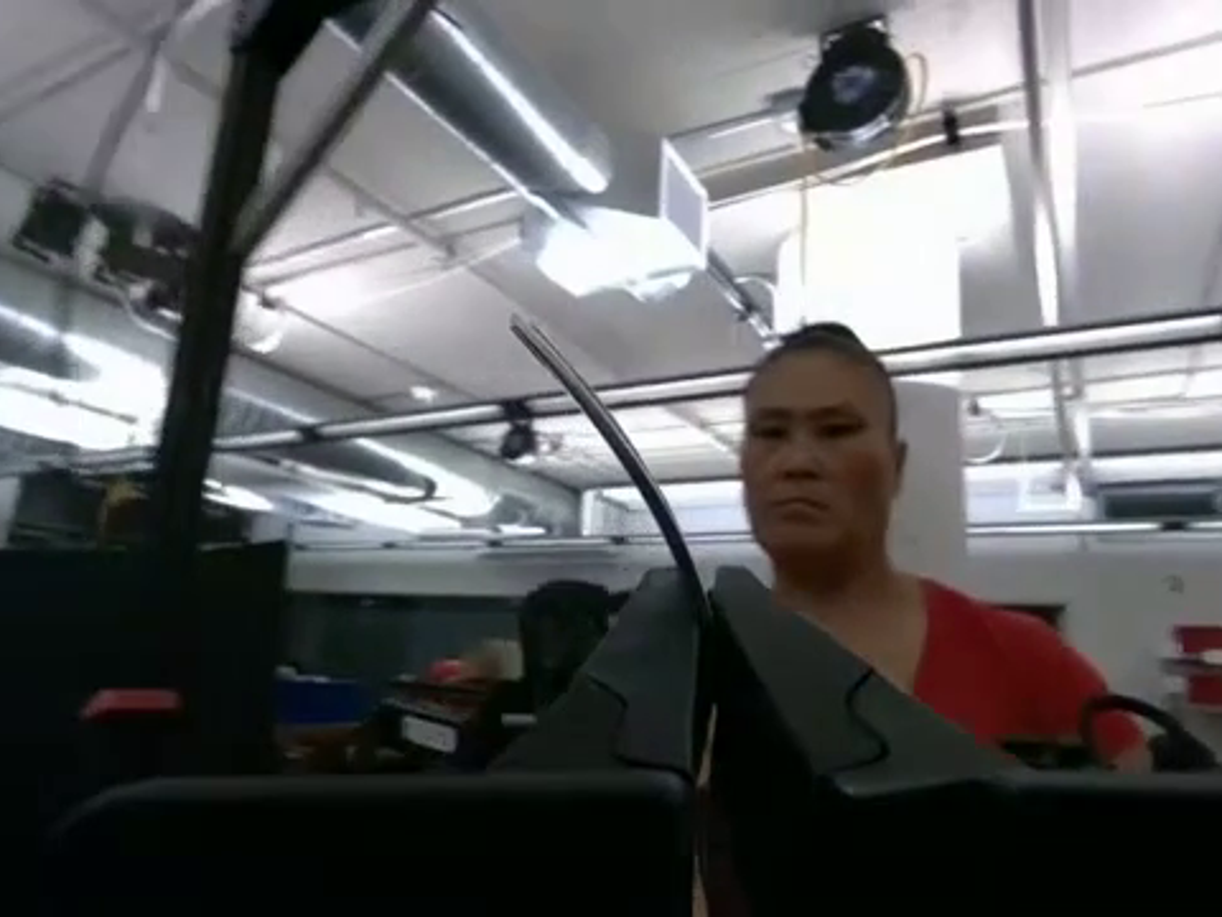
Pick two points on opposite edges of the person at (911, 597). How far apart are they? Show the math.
Real span ≈ 34.5 cm
Edges: (753, 374), (1015, 744)
Span in the image = √((1015 - 753)² + (744 - 374)²) = 453 px
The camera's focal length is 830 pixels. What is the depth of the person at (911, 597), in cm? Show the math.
Distance = focal length × real span / span in the image = 830 × 34.5 / 453 = 63.2 cm
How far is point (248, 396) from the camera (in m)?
3.929
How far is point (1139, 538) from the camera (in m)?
4.438
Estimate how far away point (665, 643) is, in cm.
8.1
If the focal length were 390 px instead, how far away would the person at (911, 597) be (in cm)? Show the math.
Distance = focal length × real span / span in the image = 390 × 34.5 / 453 = 29.7 cm
